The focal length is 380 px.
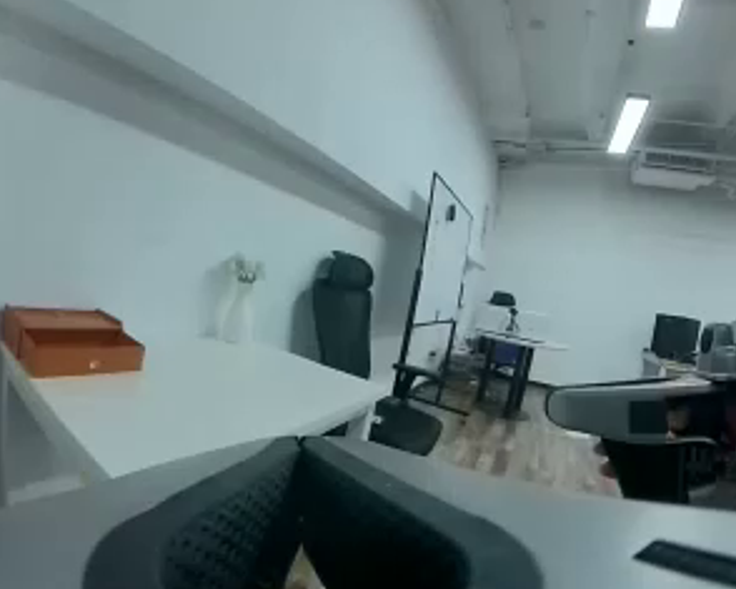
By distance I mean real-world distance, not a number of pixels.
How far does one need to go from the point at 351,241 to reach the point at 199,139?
1.29 meters

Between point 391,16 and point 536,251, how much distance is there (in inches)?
201.29

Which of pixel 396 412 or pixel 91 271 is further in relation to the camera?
pixel 396 412

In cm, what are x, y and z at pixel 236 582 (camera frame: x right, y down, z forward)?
(-2.9, 7.1, 7.7)

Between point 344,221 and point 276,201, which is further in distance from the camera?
point 344,221

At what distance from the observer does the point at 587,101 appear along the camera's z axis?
431.4cm

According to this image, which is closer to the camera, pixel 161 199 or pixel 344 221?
pixel 161 199

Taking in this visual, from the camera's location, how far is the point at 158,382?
2.615ft

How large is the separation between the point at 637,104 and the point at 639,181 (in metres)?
3.21

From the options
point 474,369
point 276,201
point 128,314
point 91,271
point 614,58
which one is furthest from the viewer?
point 474,369

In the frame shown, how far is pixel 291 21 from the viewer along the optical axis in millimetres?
1191

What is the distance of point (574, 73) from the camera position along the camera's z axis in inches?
148.92

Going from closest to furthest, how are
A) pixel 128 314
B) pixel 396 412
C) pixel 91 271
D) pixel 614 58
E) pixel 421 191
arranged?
pixel 91 271, pixel 128 314, pixel 396 412, pixel 421 191, pixel 614 58

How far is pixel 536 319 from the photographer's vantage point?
512.9 cm

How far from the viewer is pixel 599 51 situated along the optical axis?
3.28 meters

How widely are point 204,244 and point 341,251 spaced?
1002 mm

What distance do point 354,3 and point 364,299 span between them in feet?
5.40

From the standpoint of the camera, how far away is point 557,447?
12.328 ft

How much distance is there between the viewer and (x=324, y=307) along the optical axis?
6.521ft

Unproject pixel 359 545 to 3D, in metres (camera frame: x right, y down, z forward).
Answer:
(0.000, 0.063, 0.087)

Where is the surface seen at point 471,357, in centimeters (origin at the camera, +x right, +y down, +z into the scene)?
(141.4, 85.2, 516.4)

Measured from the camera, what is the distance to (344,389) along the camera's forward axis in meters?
1.13

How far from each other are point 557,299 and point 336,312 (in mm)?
5197
